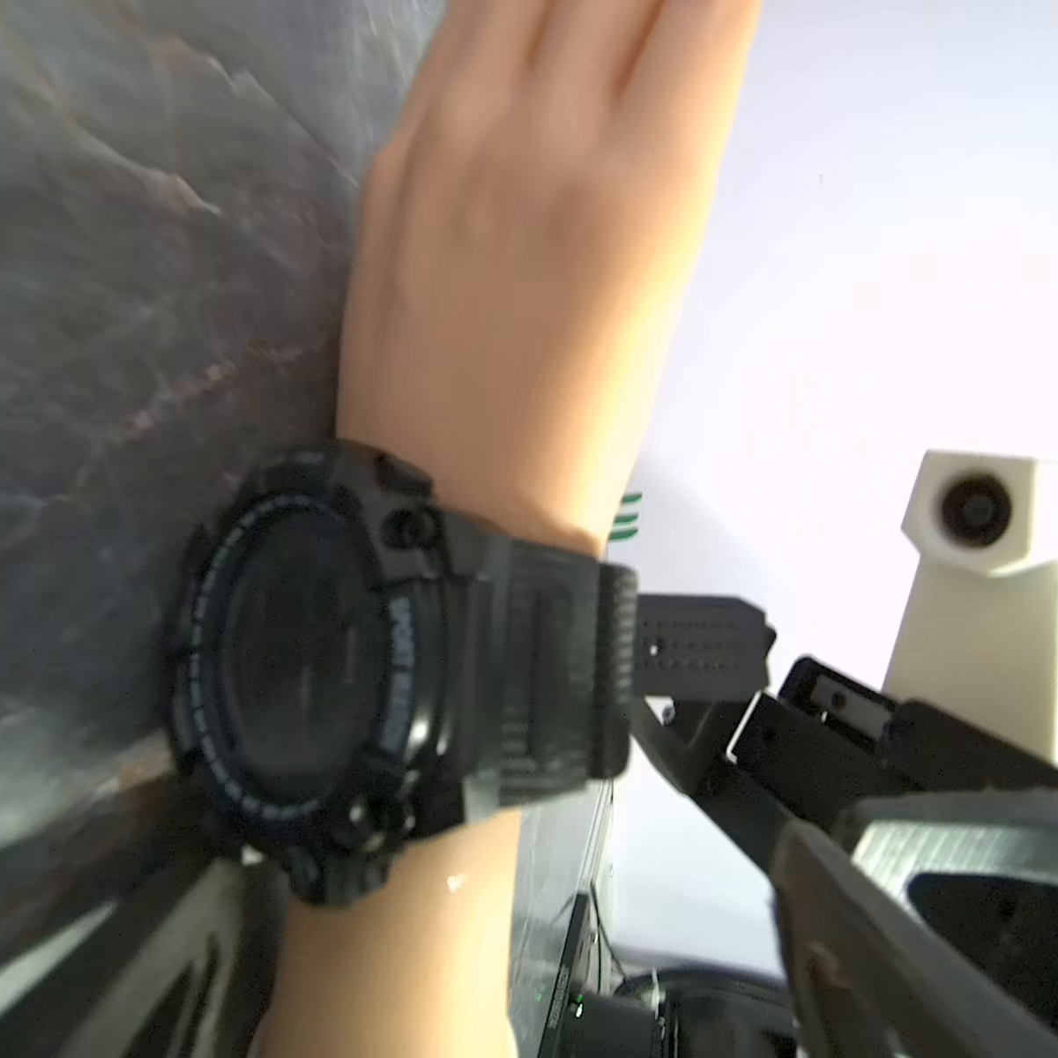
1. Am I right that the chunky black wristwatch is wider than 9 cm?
nope
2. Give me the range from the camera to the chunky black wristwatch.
Around 6.8 cm.
